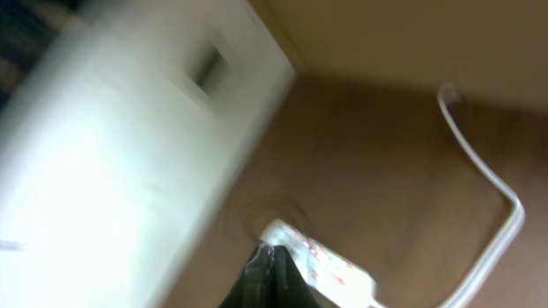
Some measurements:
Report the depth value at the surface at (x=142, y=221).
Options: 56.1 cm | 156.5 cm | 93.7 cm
56.1 cm
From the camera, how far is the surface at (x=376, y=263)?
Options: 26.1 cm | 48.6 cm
48.6 cm
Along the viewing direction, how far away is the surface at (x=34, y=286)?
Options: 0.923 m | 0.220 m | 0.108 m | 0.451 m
0.451 m
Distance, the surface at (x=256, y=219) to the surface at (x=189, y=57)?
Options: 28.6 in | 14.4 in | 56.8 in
14.4 in
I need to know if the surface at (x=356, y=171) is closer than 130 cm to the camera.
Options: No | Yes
Yes
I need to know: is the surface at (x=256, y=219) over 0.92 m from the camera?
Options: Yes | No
No
